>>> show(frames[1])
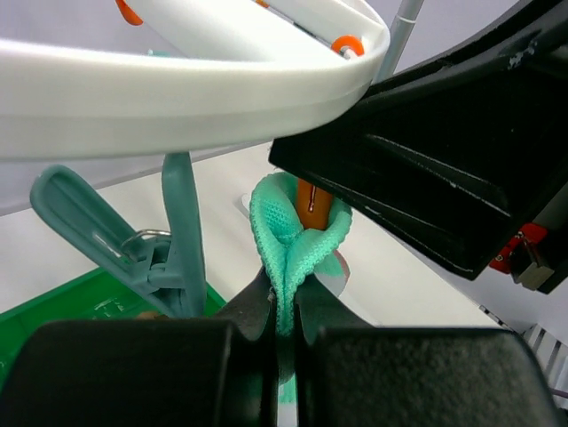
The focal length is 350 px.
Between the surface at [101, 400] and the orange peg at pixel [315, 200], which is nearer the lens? surface at [101, 400]
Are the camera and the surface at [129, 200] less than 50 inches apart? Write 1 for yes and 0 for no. 1
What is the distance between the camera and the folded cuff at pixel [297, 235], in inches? 5.0
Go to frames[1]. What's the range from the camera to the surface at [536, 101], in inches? 3.5
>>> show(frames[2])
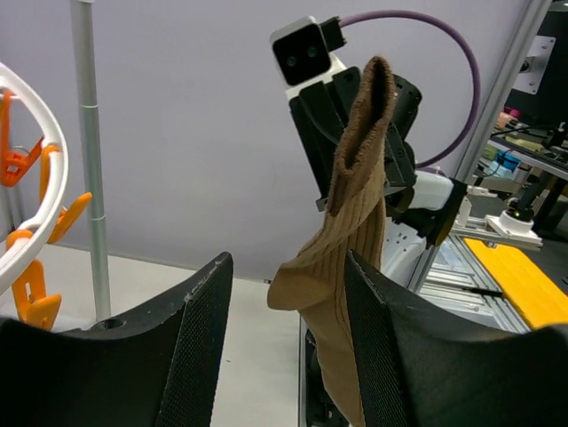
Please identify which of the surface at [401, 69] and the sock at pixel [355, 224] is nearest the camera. sock at pixel [355, 224]
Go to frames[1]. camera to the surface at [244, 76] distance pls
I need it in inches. 2.4
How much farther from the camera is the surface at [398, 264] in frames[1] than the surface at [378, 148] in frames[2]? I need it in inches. 22.0
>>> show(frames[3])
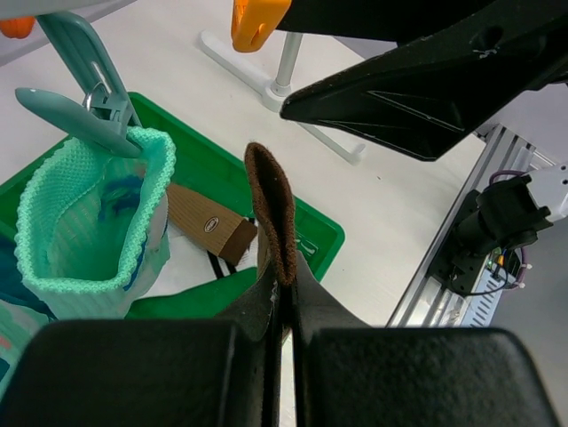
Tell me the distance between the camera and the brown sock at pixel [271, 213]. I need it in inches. 5.0
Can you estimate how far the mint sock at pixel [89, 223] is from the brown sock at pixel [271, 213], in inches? 3.0
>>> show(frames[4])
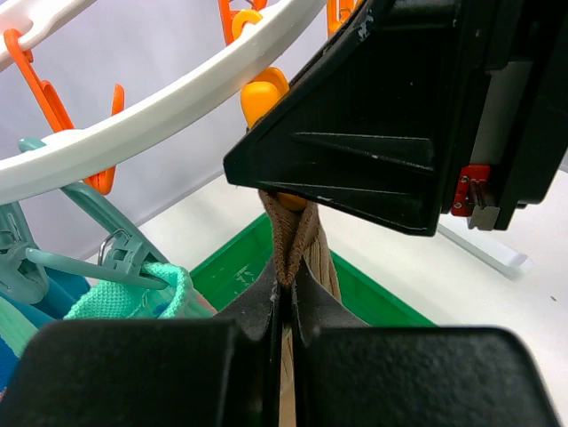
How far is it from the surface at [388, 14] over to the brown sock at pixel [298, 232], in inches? 2.9
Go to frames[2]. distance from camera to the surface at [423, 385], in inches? 2.4
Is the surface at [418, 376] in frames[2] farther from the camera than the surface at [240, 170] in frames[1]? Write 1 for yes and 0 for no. 0
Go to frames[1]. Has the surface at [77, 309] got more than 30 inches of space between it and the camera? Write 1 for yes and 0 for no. 0
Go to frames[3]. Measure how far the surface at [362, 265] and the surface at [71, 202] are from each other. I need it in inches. 17.5
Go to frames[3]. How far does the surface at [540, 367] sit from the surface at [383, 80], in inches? 22.6
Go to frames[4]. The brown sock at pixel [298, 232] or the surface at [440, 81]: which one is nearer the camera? surface at [440, 81]
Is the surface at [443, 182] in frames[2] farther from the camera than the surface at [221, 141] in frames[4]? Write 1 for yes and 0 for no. 0
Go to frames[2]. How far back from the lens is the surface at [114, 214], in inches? 33.2
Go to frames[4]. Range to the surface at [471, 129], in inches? 3.5
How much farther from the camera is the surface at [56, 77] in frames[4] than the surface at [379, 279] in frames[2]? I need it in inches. 15.2
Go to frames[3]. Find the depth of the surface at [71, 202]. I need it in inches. 5.1
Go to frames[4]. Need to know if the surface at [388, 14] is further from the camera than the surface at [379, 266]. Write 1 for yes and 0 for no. 0
